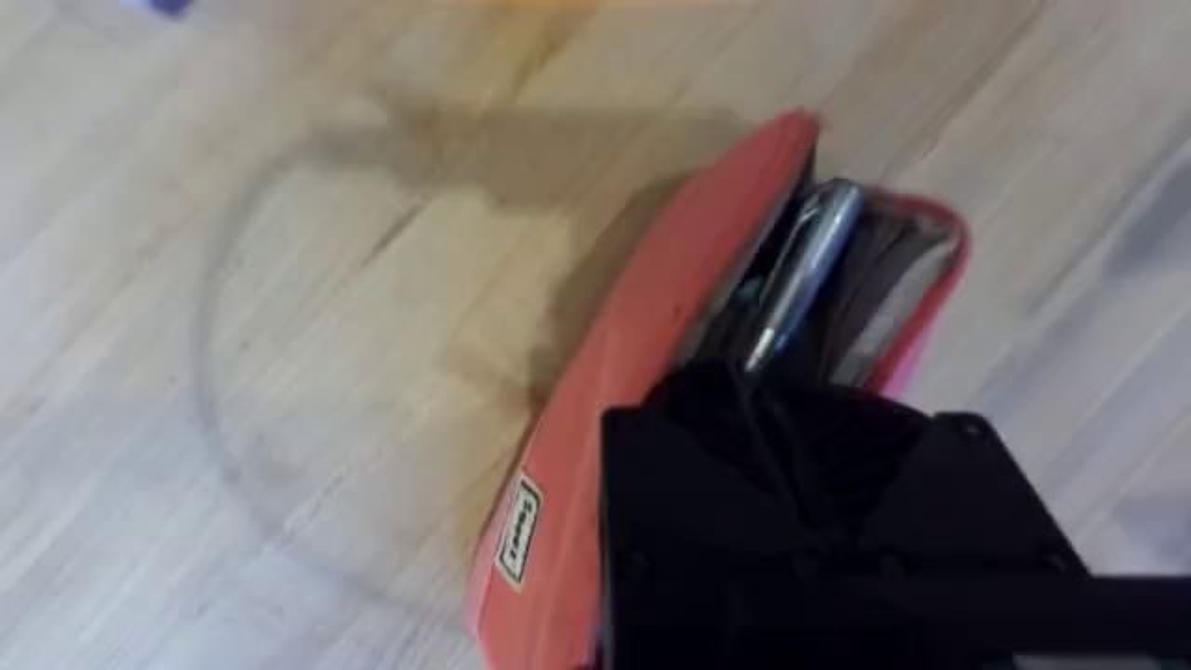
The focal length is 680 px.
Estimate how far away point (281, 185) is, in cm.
25.6
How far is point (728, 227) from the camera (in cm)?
19.5
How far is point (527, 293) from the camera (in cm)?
27.1
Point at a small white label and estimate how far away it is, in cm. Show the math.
Pixel: (527, 495)
Endpoints: (507, 578), (531, 481)
Size in the image = √((531 - 507)² + (578 - 481)²) = 100 px
True size ≈ 3.4 cm
Distance from the camera = focal length · true size / size in the image = 680 · 3.4 / 100 = 23.1 cm
